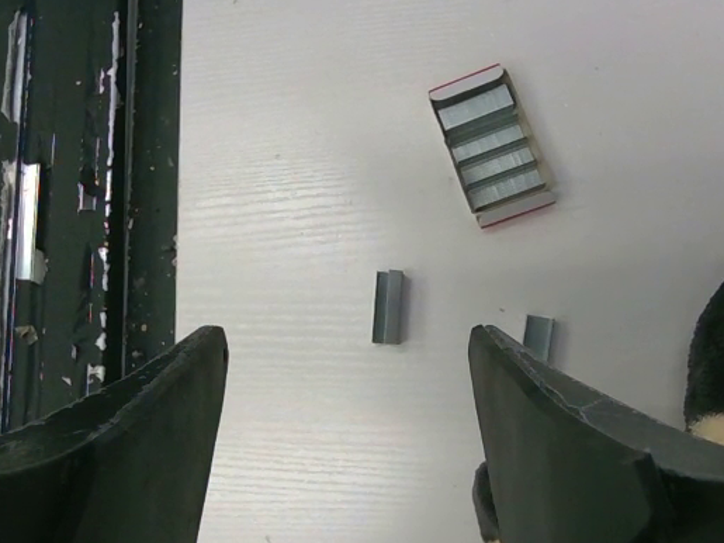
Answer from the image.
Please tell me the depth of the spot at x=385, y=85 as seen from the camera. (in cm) Estimated at 32.5 centimeters.
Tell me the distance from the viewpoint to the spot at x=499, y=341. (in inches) I'd estimate 5.2 inches.
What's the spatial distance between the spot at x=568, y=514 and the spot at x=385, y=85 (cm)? That's roughly 27.7 centimeters.
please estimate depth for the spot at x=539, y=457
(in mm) That's 96 millimeters.
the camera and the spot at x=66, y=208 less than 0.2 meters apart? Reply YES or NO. NO.
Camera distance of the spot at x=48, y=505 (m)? The spot at x=48, y=505 sits about 0.062 meters away.
